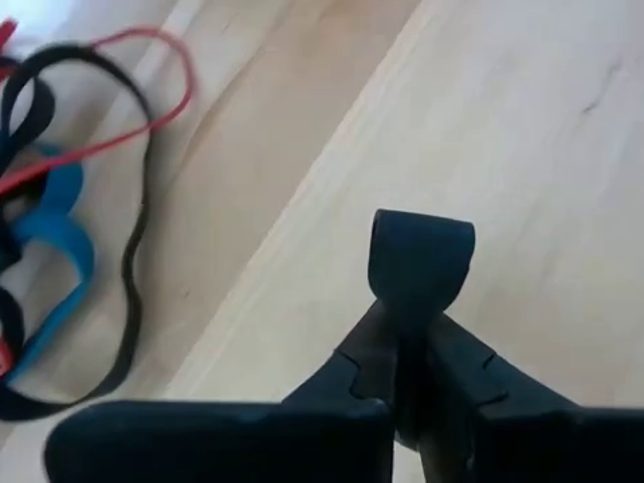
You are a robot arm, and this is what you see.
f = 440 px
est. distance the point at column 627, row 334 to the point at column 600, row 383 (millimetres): 18
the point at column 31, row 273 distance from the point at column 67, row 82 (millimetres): 84
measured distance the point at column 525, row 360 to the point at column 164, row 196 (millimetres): 149
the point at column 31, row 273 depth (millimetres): 191
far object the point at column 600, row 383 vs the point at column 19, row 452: point at column 19, row 452
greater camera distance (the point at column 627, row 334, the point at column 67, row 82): point at column 67, row 82
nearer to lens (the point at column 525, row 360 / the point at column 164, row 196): point at column 525, row 360
